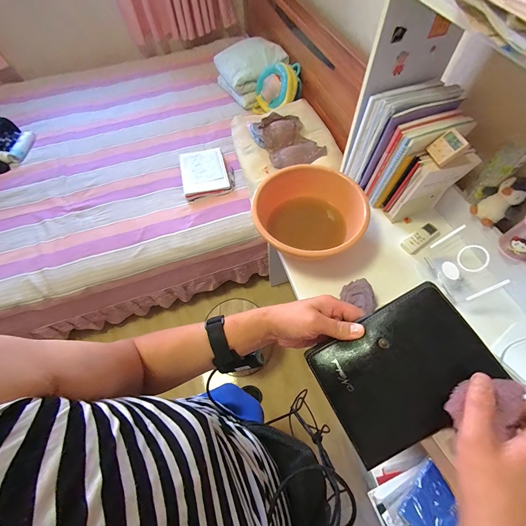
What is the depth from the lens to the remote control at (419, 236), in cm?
78.6
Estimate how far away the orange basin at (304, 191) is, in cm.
77.2
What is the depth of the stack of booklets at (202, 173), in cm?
132.8
